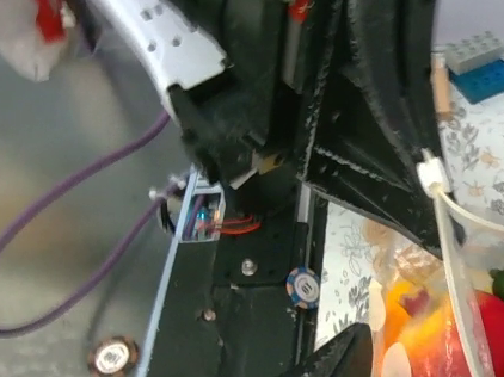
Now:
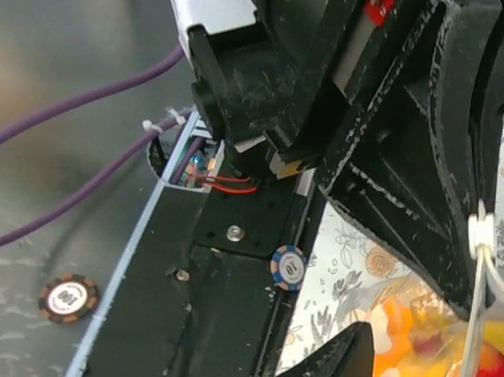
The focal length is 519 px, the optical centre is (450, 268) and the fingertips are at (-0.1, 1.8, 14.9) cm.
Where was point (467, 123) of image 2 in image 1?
[398, 87]
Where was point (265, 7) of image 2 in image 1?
[221, 39]
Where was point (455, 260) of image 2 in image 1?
[421, 207]
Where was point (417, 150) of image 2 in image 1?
[367, 124]
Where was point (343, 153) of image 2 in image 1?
[307, 139]
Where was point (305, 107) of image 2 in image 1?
[266, 107]
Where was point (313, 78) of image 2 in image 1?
[266, 80]
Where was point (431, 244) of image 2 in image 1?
[400, 202]
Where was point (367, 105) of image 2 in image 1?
[314, 92]
